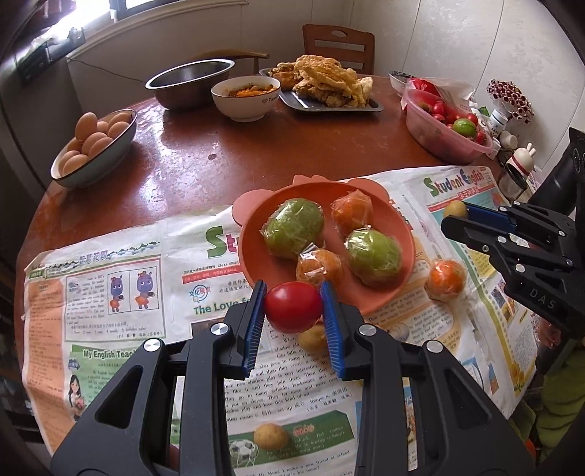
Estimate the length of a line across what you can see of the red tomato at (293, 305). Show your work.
Physical size ≈ 2.6 cm
Edges: (293, 281), (293, 333)
Size in pixels = 333 - 281 = 52 px
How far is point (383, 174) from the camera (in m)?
0.280
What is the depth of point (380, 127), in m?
0.363
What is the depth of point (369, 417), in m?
0.042
